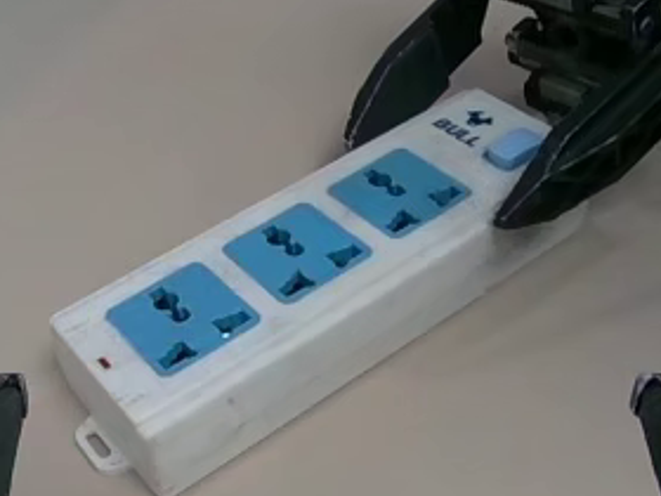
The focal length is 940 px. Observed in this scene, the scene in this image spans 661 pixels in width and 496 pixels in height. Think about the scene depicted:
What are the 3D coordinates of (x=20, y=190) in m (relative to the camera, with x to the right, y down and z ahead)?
(-0.122, -0.023, 0.361)

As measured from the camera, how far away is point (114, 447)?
26.1 centimetres

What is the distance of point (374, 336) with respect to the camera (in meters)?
0.276

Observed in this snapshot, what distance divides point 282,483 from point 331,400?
32mm

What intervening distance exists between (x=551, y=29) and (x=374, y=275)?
0.377 feet

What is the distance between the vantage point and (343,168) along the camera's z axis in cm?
30.6

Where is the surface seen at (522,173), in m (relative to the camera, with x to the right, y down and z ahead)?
(0.059, -0.022, 0.300)

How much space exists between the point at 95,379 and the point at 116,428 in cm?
1.6

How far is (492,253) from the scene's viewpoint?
0.295 metres

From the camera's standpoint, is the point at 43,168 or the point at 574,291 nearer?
the point at 574,291

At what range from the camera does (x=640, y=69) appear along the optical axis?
29.5 cm

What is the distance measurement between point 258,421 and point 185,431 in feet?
0.083

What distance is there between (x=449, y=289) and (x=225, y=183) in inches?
4.24

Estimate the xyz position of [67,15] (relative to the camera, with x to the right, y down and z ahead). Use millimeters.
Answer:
(-131, -116, 465)

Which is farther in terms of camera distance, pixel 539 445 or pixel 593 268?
pixel 593 268

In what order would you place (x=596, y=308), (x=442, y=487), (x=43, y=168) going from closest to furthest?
(x=442, y=487), (x=596, y=308), (x=43, y=168)

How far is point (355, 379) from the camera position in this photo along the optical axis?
284 millimetres

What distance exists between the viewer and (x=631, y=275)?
0.312m

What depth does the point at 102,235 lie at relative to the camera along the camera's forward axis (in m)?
0.338

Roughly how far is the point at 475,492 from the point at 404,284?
6.2 cm

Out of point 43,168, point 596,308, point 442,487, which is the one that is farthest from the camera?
point 43,168

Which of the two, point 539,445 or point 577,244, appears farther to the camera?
point 577,244

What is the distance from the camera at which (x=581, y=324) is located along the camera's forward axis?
0.297 m
